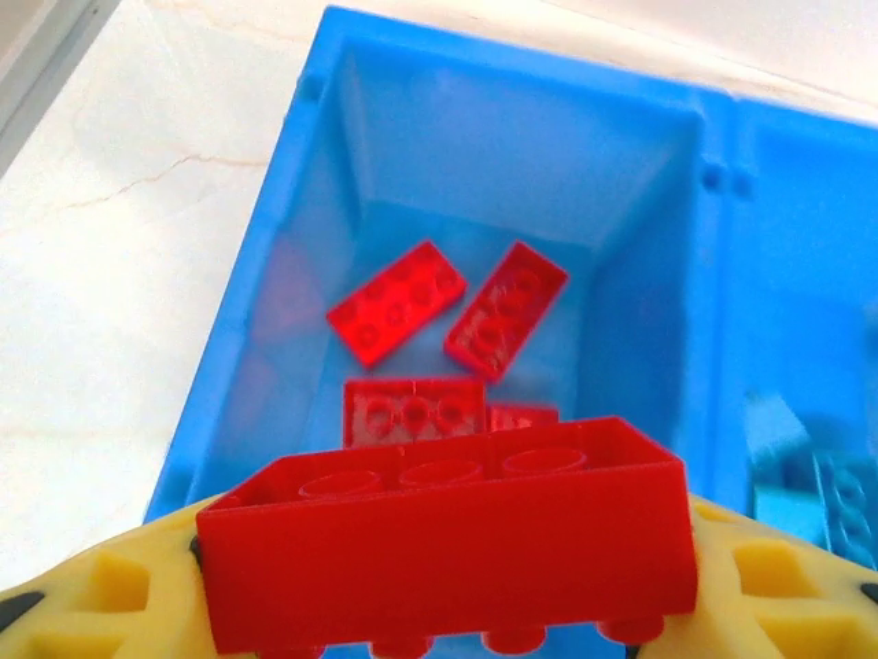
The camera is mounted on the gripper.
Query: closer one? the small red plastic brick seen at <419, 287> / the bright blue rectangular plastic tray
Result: The bright blue rectangular plastic tray
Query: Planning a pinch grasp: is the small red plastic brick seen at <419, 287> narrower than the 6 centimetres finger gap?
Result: Yes
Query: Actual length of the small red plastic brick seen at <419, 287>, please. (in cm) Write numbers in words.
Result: Six centimetres
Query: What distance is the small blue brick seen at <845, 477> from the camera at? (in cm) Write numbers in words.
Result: Twenty-five centimetres
